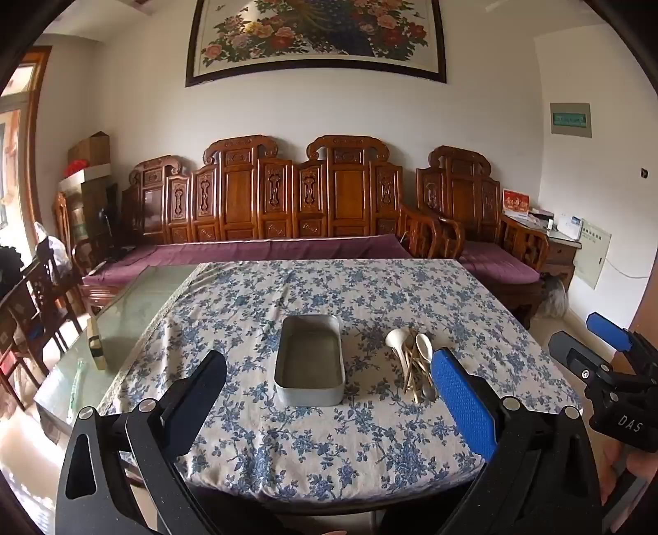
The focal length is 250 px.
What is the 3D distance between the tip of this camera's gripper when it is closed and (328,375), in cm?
37.8

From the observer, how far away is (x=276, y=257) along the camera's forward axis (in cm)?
128.0

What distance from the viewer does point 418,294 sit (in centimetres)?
75.0

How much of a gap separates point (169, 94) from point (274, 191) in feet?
3.90

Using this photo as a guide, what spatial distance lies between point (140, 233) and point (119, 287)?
678 mm

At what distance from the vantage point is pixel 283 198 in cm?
151.3

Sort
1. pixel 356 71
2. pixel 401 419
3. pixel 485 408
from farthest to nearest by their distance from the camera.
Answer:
pixel 356 71, pixel 401 419, pixel 485 408

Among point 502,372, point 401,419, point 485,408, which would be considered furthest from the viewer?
point 502,372

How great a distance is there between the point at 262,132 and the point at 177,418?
1718mm

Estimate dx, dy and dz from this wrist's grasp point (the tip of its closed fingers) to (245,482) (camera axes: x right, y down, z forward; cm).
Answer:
(-12.2, 26.2, 13.8)

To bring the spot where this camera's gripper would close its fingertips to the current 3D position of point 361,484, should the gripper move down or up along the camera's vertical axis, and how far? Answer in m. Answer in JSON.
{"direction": "down", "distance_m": 0.260}

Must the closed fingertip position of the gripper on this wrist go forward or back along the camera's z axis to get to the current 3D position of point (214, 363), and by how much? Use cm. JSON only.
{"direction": "back", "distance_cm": 2.9}

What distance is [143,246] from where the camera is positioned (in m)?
1.48

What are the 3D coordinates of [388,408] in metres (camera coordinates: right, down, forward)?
(0.106, 0.228, 0.402)

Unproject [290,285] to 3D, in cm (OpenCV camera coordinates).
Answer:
(-12.2, 1.8, 79.2)

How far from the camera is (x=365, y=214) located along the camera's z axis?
154.9 cm

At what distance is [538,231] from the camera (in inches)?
44.70

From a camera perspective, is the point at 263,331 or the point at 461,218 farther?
the point at 461,218

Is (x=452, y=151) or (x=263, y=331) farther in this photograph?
(x=452, y=151)

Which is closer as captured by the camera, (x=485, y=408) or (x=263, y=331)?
(x=485, y=408)

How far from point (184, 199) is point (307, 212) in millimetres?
878

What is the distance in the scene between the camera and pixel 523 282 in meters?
1.08

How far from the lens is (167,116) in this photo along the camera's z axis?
1.27 metres

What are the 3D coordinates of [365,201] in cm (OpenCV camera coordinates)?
(23.3, -49.4, 152.6)

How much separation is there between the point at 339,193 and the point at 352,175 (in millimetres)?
147

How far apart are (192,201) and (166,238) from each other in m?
0.34

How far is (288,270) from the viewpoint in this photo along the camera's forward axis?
886 millimetres
